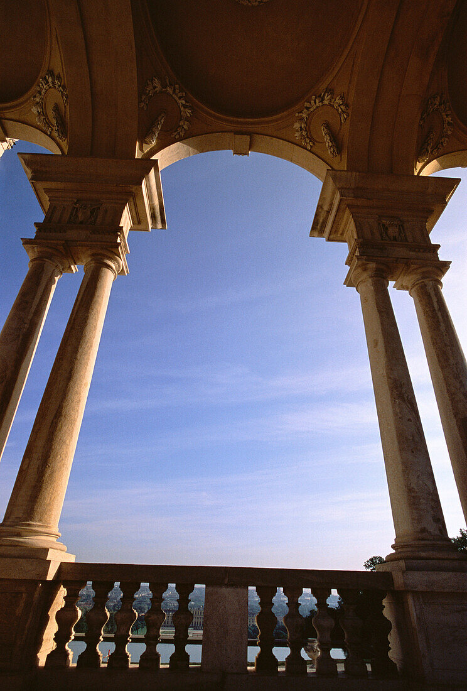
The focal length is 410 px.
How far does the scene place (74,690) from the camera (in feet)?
20.5

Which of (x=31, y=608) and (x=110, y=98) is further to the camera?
(x=110, y=98)

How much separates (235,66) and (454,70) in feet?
25.9

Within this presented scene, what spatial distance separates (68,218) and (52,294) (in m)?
2.33

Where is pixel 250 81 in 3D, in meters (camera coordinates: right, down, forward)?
(0.66, -10.13, 15.68)

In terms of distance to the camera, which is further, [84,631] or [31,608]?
[84,631]

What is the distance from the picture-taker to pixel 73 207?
1162cm

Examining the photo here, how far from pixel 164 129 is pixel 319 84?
6021 millimetres

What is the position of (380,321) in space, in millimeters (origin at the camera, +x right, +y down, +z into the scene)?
(3665, -589, 10188)

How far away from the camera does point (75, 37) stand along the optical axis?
40.1ft

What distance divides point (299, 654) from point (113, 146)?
13.8 metres

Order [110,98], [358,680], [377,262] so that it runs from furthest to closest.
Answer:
[110,98], [377,262], [358,680]

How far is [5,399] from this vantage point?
884 cm

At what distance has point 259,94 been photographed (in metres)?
15.8

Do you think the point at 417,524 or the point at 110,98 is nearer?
the point at 417,524

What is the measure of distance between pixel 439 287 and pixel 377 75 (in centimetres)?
761

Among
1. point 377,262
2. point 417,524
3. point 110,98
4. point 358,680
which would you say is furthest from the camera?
point 110,98

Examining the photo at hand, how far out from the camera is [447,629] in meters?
6.80

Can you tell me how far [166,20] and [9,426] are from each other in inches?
568

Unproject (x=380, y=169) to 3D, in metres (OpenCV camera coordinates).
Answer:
(4.82, -5.76, 13.33)

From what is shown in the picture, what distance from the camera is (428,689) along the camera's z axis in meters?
6.32

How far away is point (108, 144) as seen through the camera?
42.0 ft

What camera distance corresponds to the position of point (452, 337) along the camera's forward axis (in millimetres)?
9953
